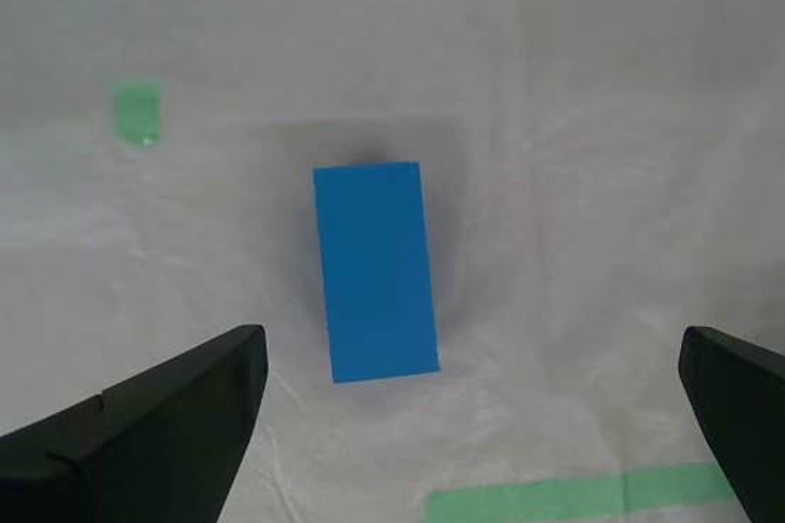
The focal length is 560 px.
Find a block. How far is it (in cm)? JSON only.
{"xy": [382, 330], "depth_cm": 20.4}
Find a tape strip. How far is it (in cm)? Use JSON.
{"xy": [687, 483], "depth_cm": 25.7}
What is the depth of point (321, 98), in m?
0.24
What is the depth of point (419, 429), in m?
0.24
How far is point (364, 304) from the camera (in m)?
0.20
